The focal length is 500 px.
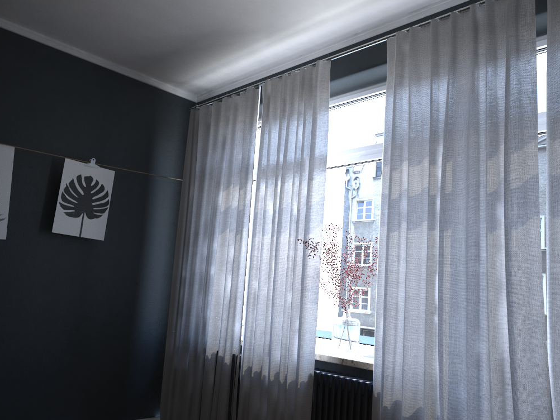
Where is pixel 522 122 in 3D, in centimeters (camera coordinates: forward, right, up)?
(235, 115, 42)

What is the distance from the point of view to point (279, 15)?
10.7 ft

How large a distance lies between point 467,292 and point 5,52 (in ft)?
11.4

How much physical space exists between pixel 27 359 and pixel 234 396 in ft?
4.98

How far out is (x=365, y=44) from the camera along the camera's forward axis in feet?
10.3

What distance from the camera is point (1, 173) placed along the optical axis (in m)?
3.43

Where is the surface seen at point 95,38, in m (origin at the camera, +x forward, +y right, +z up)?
(3.76, -1.39, 1.29)

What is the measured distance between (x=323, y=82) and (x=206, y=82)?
1.46 m

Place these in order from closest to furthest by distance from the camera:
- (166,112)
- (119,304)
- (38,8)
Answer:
(38,8) → (119,304) → (166,112)

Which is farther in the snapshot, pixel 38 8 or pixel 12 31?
pixel 12 31

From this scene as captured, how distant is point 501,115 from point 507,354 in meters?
1.15

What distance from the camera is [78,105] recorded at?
394cm

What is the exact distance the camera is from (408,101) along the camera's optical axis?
2.80 m

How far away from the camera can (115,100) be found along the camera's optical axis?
4175 millimetres

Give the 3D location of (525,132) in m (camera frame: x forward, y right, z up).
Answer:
(2.34, 1.15, 0.36)

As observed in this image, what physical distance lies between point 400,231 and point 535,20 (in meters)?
1.23

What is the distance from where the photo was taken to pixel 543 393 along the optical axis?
209 centimetres

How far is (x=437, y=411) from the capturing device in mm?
2408

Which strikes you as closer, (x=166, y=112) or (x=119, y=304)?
(x=119, y=304)

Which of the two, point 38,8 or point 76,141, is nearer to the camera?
point 38,8

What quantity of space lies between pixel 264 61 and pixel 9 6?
181 centimetres

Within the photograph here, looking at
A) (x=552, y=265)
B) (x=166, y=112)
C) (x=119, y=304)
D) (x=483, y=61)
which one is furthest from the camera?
(x=166, y=112)

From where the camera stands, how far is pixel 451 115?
260 cm
